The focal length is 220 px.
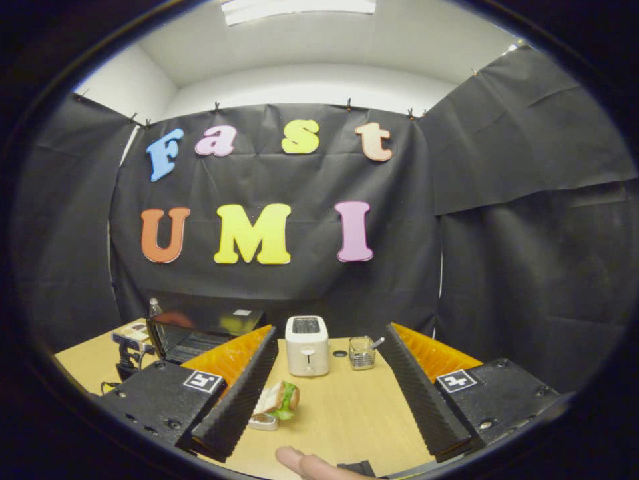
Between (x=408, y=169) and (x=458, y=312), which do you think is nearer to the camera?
(x=458, y=312)

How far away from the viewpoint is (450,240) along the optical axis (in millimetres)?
895

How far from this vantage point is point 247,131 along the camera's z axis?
3.257 feet

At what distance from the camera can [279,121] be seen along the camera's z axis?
1.025 meters

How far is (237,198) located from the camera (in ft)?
3.137

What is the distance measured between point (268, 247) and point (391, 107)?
1.273 m

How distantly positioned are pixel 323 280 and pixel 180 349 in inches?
26.82

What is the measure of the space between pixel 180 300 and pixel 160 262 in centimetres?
23.4

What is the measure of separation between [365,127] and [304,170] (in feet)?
1.559

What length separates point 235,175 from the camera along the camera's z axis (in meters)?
0.961

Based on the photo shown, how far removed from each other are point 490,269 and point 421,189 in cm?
59.0

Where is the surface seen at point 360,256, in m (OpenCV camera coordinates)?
(0.188, 0.085, 0.965)

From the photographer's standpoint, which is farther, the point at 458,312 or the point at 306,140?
the point at 306,140

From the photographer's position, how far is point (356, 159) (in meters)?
1.015

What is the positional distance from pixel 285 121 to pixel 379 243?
0.905 m

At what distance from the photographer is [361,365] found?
0.574m

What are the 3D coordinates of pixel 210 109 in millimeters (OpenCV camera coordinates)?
(-666, -910, 945)

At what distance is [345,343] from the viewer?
80.3 cm

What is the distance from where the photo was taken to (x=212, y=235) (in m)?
0.920

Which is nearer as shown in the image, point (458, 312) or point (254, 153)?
point (458, 312)

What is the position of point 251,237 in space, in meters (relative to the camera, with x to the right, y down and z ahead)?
(-0.310, -0.013, 0.948)
